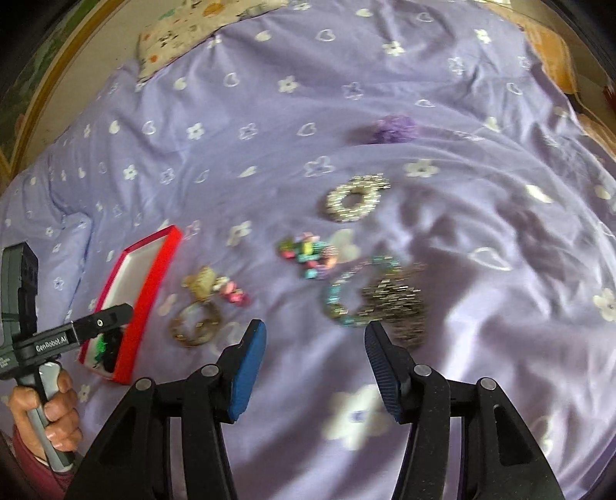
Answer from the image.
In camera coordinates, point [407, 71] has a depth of 33.0 centimetres.
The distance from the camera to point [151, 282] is 30.4 centimetres.
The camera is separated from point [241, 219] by 31.9 centimetres.
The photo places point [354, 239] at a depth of 22.3 centimetres.
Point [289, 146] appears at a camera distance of 39.5 centimetres.
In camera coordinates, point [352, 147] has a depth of 32.2 centimetres.
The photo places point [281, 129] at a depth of 43.2 centimetres.
